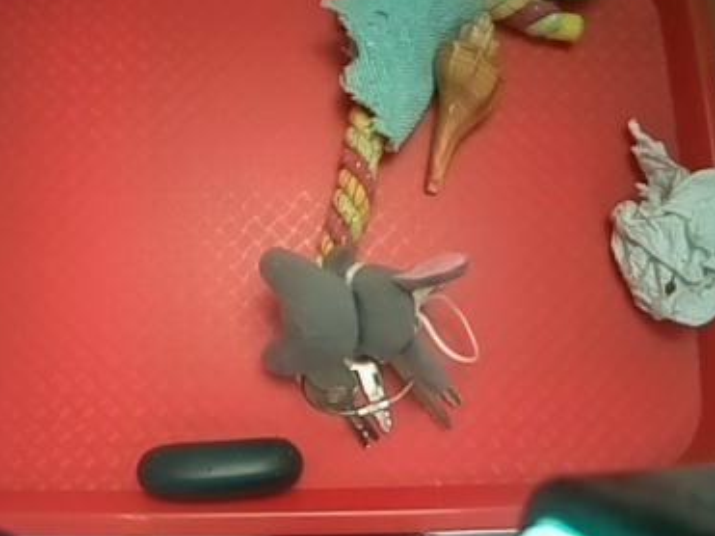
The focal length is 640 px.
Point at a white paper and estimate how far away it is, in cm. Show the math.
Pixel: (683, 236)
Endpoints: (654, 319), (713, 168)
Apparent span = sqrt((713 - 654)^2 + (319 - 168)^2) = 162 px
Actual span ≈ 7.3 cm
Distance = focal length * actual span / apparent span = 640 * 7.3 / 162 = 28.8 cm
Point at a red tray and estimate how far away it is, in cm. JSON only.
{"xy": [74, 263], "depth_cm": 30.2}
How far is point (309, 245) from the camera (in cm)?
30.4
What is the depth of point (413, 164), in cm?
30.8
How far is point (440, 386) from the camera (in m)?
0.291
